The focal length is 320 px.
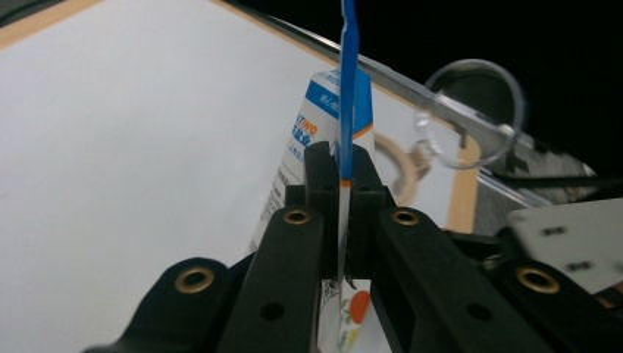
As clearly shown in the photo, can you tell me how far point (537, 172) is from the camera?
1.507 m

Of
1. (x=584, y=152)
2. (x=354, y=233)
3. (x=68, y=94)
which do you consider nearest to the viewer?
(x=354, y=233)

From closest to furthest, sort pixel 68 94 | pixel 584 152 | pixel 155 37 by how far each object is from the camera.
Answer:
pixel 68 94, pixel 155 37, pixel 584 152

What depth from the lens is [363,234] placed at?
8.6cm

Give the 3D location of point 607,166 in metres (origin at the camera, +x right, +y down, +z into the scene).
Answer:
(1.249, -0.042, 1.335)

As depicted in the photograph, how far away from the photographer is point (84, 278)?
24.0 cm

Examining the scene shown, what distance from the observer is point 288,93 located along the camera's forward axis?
40.8 cm

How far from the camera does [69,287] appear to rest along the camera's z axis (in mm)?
234

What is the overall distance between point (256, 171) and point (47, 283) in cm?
18.9

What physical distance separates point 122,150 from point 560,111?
1.517 m

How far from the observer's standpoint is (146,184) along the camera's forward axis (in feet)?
0.958

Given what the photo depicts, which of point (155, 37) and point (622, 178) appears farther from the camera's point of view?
point (622, 178)

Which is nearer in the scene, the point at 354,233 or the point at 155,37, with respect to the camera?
the point at 354,233

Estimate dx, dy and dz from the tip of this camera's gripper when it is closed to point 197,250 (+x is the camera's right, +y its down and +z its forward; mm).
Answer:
(-103, 68, 166)

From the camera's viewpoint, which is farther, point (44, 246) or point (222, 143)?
point (222, 143)

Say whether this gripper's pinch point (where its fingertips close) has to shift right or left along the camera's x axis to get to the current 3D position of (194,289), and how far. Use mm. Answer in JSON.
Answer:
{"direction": "left", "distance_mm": 26}

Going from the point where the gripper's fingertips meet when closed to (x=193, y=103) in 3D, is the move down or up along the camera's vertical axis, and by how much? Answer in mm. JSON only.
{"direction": "up", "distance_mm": 77}

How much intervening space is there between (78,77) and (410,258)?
1.295ft

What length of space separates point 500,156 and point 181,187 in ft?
0.874

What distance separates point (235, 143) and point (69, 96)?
16.9 cm

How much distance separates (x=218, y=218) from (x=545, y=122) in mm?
1485

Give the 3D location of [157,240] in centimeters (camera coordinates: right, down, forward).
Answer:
(-13.0, 5.4, 26.9)

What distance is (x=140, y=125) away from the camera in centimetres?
32.2

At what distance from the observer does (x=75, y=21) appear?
37.1 centimetres

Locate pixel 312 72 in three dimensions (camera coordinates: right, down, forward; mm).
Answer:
(1, -145, 444)

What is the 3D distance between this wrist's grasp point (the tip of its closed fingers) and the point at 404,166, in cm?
17.4

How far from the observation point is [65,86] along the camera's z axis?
0.322 metres
